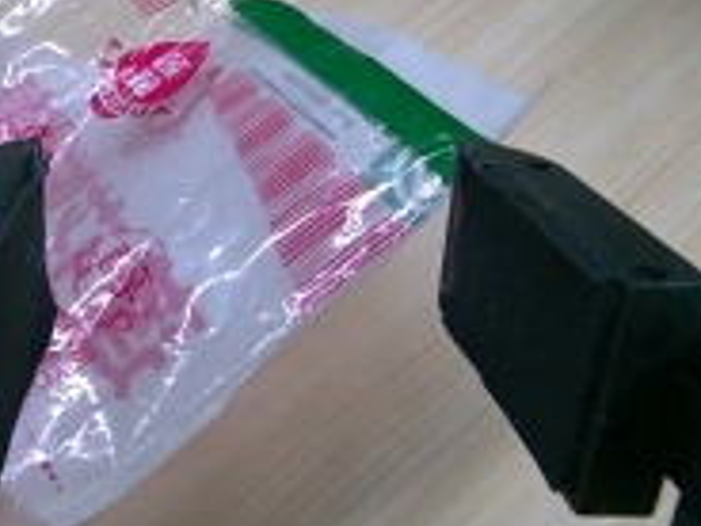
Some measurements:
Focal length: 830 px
At what distance from the camera does the surface at [177, 36] appear, in inches? Just the number.
Answer: 7.3
how far is it the surface at [306, 428] to the surface at [51, 432]
Answer in inches. Just the number.
Answer: 2.2
How far into the scene is the surface at [447, 455], counting from the camera, in inches? Just the number.
Answer: 7.0
Distance, the surface at [489, 257] to the surface at [447, 455], in inches? Just the number.
Answer: 3.4
Looking at this photo, what's the depth of the surface at [489, 257], in inches? Just the number.
Answer: 4.0
